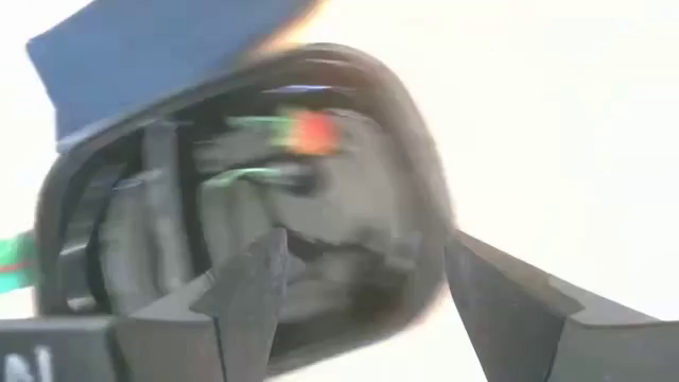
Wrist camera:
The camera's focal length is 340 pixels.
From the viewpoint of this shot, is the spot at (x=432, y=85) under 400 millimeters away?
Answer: Yes
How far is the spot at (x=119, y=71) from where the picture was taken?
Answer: Roughly 24.5 centimeters
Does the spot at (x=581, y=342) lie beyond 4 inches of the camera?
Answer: No
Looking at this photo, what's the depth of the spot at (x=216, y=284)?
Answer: Roughly 6.9 centimeters
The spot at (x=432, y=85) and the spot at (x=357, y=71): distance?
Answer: Roughly 5.4 centimeters
